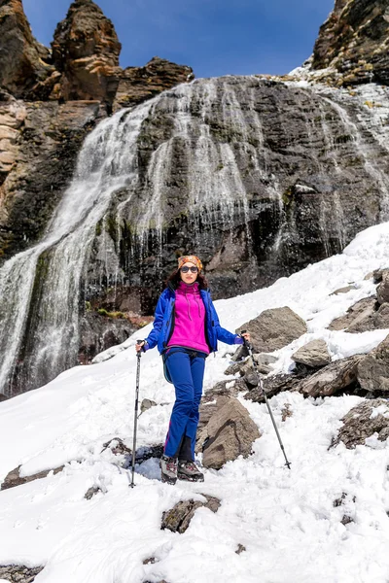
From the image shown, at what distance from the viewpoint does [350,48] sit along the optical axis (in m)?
35.8

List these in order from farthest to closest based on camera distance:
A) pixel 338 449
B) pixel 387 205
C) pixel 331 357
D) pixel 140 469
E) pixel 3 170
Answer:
pixel 3 170 > pixel 387 205 > pixel 331 357 > pixel 140 469 > pixel 338 449

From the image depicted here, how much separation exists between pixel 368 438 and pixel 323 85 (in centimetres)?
3484

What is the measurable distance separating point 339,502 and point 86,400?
20.8ft

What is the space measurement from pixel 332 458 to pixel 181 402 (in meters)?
1.70

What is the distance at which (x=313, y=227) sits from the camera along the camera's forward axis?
19422 millimetres

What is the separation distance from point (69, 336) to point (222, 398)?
1289 centimetres

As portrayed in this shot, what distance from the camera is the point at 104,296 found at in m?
18.9

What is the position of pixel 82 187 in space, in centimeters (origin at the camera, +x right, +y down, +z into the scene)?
(-739, -688, 2694)

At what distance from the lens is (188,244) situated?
2005cm

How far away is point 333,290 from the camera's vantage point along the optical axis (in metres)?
9.94

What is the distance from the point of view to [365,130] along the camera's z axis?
24219mm

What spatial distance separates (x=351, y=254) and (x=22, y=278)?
49.1 feet

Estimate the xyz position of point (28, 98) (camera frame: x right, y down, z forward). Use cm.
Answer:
(-1492, -1736, 3681)

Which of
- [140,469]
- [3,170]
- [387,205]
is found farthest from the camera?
[3,170]

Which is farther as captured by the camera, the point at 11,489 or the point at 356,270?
the point at 356,270

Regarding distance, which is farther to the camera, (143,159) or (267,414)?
(143,159)

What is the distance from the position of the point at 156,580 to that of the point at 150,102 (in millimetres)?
32970

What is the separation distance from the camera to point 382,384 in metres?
4.80

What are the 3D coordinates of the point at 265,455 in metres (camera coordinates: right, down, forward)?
(0.82, 1.91, 4.77)

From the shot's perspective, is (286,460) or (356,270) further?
(356,270)

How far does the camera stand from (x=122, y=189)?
76.8 ft

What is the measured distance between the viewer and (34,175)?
3005cm
